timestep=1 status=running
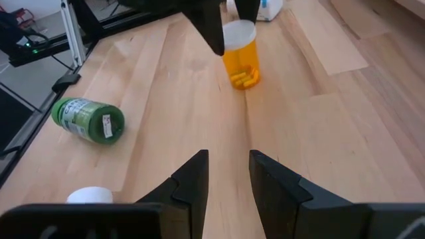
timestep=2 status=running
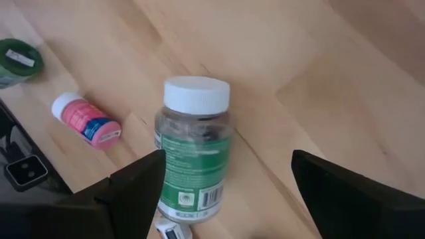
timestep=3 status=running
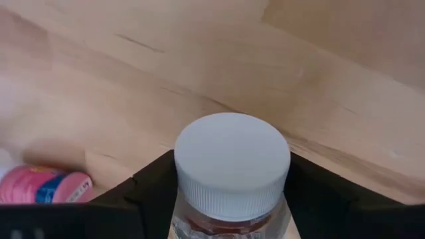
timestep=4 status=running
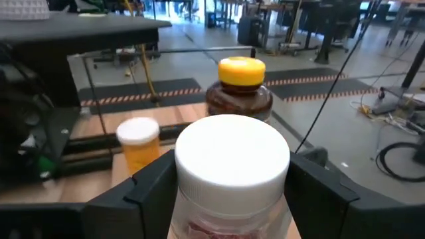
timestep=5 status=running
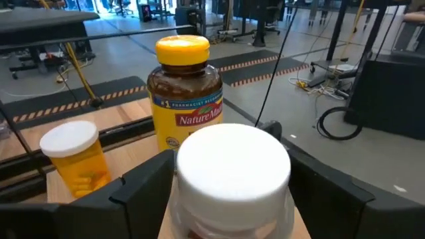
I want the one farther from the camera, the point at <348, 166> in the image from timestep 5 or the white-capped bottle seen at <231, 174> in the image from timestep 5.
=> The point at <348, 166> in the image from timestep 5.
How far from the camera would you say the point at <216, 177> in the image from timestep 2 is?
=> About 0.164 metres.
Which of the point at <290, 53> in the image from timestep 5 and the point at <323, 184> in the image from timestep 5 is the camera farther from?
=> The point at <290, 53> in the image from timestep 5.
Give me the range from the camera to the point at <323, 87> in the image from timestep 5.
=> About 2.443 metres.
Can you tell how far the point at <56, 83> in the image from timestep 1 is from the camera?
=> About 0.423 metres.
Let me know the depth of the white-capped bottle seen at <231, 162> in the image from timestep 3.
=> About 0.083 metres.
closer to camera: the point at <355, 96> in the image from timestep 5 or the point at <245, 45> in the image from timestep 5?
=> The point at <355, 96> in the image from timestep 5.
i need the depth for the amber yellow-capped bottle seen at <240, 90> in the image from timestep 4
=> About 0.209 metres.
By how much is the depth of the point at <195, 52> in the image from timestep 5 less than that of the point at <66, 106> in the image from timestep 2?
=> 0.071 metres.
